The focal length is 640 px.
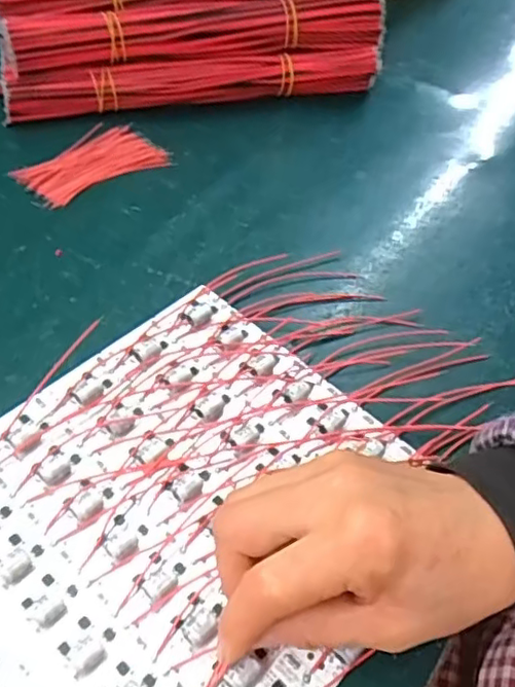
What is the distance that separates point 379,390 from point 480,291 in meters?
0.111

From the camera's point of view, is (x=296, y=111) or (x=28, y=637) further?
(x=296, y=111)

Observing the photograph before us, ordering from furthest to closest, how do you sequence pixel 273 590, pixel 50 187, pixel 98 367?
1. pixel 50 187
2. pixel 98 367
3. pixel 273 590

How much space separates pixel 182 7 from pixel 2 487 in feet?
1.256

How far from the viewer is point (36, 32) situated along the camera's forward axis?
472mm

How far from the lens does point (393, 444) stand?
1.115ft

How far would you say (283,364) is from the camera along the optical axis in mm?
364

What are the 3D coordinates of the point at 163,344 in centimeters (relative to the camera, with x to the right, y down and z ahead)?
(-5.4, 0.0, 36.9)

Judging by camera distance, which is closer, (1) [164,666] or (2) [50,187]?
(1) [164,666]

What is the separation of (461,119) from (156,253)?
284mm

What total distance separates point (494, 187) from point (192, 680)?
391 millimetres

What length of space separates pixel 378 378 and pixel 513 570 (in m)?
0.143

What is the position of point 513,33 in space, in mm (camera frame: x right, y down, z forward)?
(256, -310, 655)

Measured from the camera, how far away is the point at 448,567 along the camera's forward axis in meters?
0.226

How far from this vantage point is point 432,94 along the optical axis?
54.9 centimetres

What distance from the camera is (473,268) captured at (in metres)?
0.431

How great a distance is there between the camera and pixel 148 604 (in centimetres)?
27.8

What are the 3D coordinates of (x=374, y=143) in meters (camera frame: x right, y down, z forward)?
(0.093, -0.159, 0.517)

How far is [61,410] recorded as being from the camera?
33.6 cm

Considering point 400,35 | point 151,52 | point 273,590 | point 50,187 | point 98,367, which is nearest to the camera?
point 273,590

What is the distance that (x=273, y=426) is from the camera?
13.45 inches

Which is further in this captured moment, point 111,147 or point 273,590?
point 111,147

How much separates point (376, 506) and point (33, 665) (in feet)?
0.518
